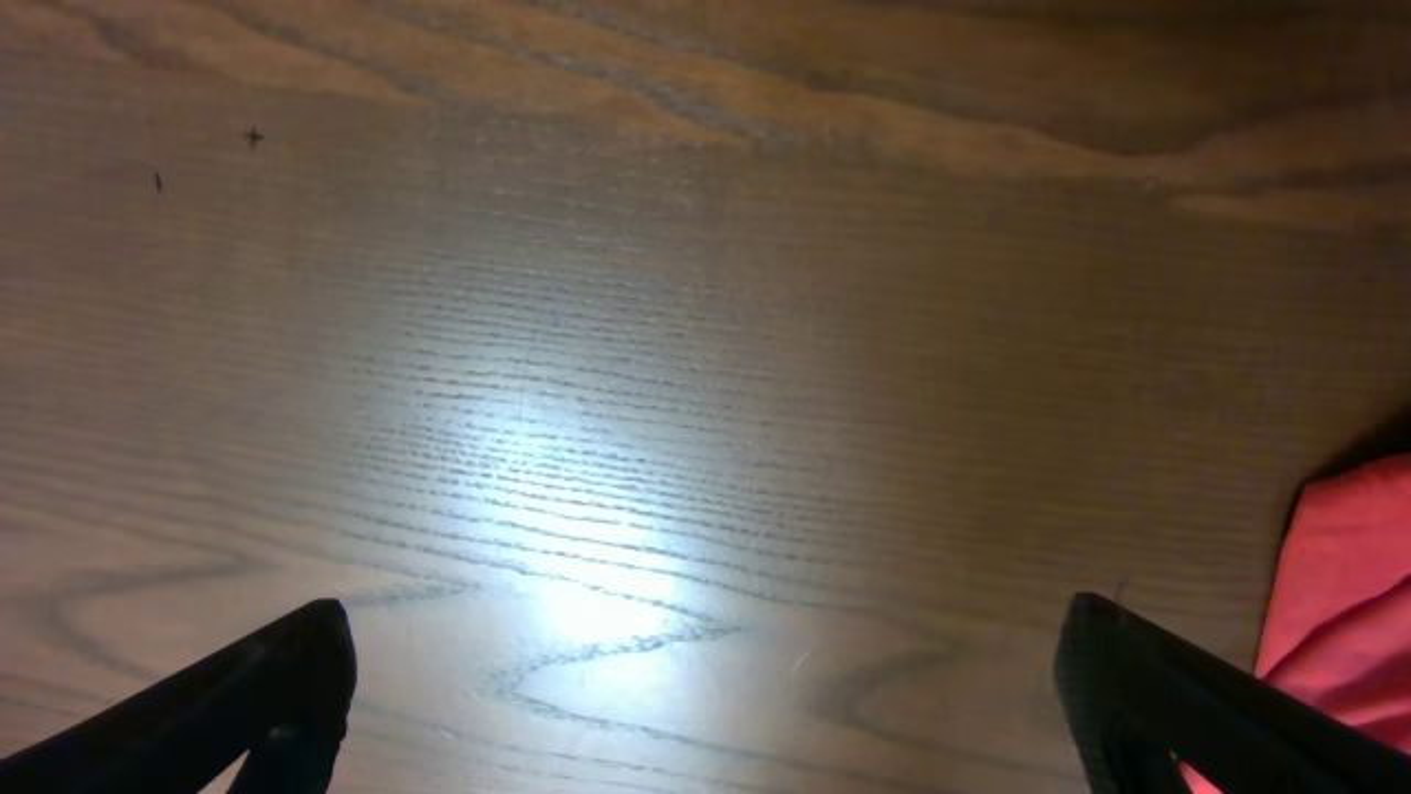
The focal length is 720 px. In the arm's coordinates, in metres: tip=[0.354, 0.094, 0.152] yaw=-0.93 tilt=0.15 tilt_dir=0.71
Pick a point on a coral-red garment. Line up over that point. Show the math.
Coral-red garment: at (1334, 640)
Going straight down, the gripper lands at: (706, 365)
Offset right in the picture ≈ 0.241 m
Offset up in the picture ≈ -0.105 m
Picture right, in the arm's axes = (cos(yaw), sin(yaw)) = (cos(-0.93), sin(-0.93)) = (0.598, -0.802)
Picture up, in the arm's axes = (-sin(yaw), cos(yaw)) = (0.802, 0.598)
Move = offset right × picture right + offset up × picture up = 0.241 × (0.598, -0.802) + (-0.105) × (0.802, 0.598) = (0.060, -0.256) m
Goal = tip + move = (0.354, 0.094) + (0.060, -0.256) = (0.414, -0.162) m
Length of the move = √(0.060² + (-0.256)²) = 0.263 m
Lined up already (within 0.02 m)? 0.263 ≥ 0.02, so no
